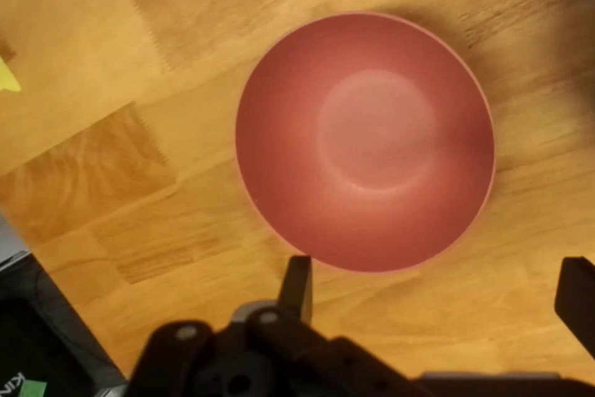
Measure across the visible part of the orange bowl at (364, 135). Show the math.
Physical size ≈ 17.5 cm
Edge pixels: (237, 151), (493, 134)
Size in pixels = √((493 − 237)² + (151 − 134)²) = 257 px
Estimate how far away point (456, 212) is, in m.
0.330
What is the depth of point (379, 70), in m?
0.340
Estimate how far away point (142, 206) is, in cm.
45.4
